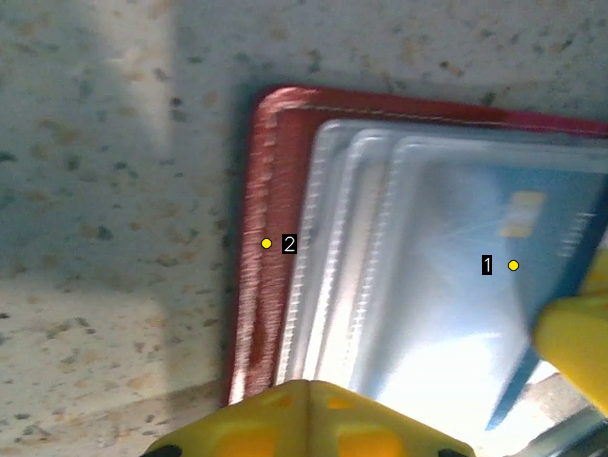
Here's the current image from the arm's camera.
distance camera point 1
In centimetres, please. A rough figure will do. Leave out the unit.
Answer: 11
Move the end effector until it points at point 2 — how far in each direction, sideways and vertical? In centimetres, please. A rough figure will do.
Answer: 1 to the left and 4 up
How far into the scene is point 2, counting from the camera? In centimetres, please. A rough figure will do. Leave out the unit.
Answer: 8
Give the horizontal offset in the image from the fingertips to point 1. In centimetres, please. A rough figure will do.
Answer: 5 to the right
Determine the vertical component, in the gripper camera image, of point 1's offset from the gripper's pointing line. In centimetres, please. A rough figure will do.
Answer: 2 up
